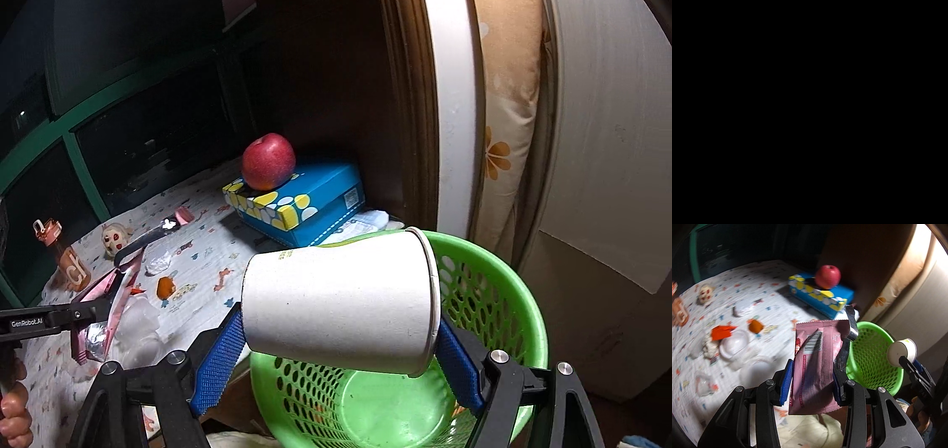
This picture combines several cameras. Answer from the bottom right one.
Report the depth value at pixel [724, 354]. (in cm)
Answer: 20.5cm
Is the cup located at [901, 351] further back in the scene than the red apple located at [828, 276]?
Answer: No
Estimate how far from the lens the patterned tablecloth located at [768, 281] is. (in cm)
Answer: 45.4cm
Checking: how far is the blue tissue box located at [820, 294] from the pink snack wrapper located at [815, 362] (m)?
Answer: 0.268m
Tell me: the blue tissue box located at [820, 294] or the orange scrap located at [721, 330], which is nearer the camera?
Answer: The orange scrap
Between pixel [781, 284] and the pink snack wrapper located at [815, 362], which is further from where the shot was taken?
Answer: Pixel [781, 284]
